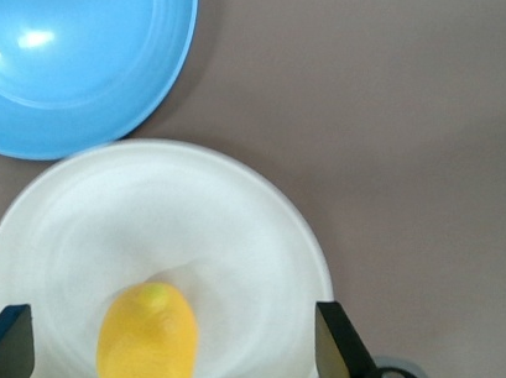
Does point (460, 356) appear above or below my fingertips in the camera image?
Below.
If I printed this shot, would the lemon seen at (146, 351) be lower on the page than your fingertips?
Yes.
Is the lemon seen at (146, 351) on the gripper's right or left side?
left
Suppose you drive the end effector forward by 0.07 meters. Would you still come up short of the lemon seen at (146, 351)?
Yes.
